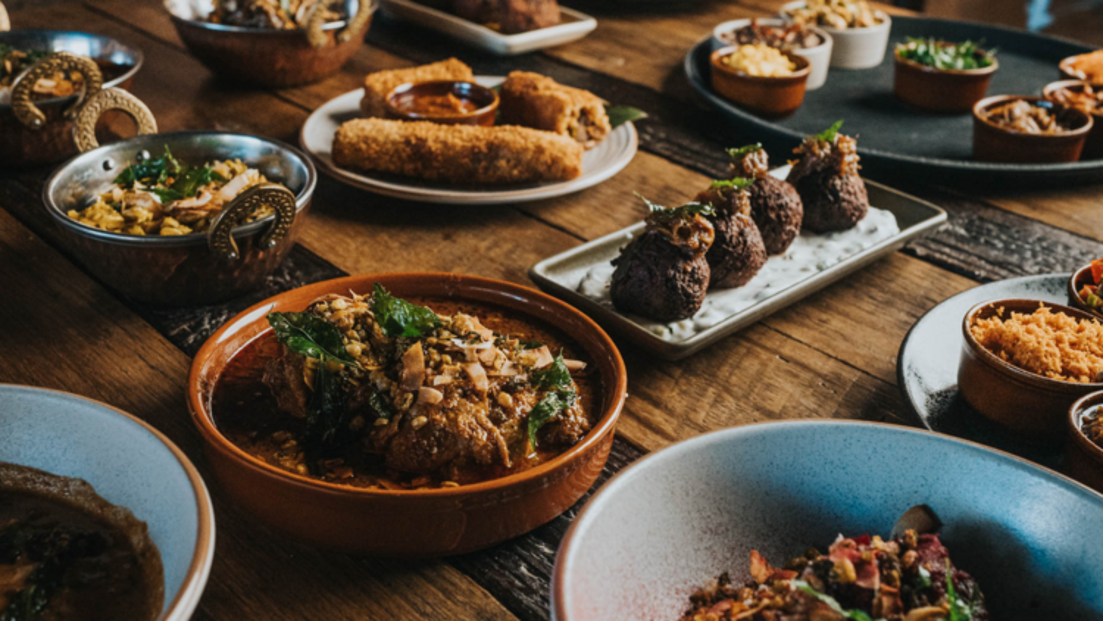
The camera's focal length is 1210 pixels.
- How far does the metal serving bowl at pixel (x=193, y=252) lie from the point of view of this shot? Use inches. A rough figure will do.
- 24 in.
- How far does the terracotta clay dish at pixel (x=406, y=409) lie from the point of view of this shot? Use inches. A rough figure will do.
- 20 in.
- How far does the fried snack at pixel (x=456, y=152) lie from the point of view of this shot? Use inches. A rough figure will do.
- 30 in.
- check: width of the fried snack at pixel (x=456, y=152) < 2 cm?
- Nope.
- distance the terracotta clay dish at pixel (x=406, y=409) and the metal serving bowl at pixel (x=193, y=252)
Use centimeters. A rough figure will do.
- The distance is about 17 cm.
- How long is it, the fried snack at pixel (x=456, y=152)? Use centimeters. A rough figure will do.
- I'd guess 15 cm.
